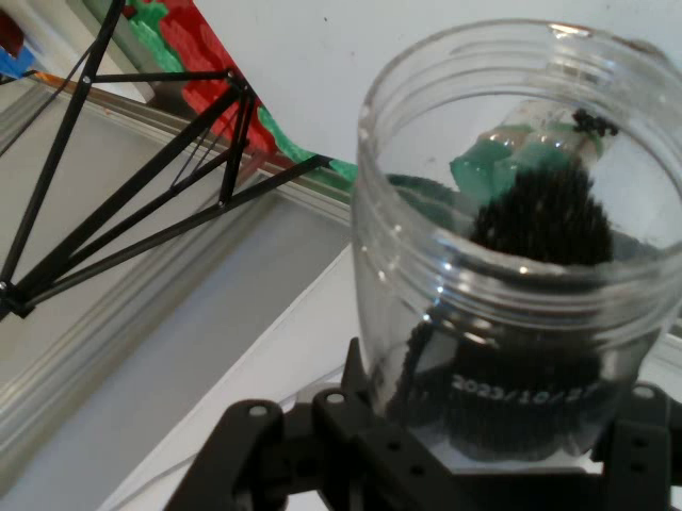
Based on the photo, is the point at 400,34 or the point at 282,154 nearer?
the point at 400,34

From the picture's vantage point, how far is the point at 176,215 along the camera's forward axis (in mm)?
1252

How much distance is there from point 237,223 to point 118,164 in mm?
587

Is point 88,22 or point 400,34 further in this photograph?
point 88,22

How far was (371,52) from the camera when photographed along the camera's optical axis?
542 millimetres

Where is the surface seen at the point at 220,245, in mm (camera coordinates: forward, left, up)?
(1135, 213, 18)

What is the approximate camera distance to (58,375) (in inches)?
42.43

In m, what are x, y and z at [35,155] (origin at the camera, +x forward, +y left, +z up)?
(1.821, 0.853, 0.279)

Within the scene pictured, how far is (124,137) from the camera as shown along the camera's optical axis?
1684mm

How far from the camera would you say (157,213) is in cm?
127.5

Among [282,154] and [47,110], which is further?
[47,110]

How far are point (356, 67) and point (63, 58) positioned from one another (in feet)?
3.672

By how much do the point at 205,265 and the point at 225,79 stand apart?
0.342m

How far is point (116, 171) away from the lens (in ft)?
5.134

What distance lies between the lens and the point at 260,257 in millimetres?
1072

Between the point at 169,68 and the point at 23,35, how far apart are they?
0.700 m

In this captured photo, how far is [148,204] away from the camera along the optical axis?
0.969 metres
